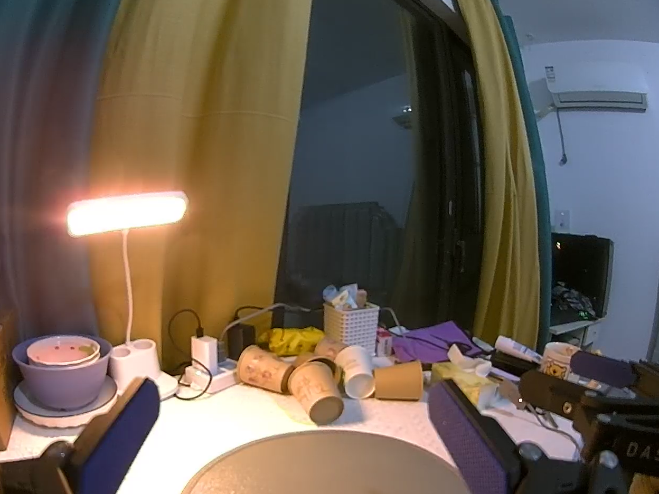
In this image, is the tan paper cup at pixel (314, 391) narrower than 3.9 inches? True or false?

True

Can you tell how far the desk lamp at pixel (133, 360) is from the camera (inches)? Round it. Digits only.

18

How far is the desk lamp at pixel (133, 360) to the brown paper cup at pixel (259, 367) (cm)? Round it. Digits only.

21

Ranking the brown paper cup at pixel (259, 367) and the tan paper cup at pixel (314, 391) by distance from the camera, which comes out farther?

brown paper cup

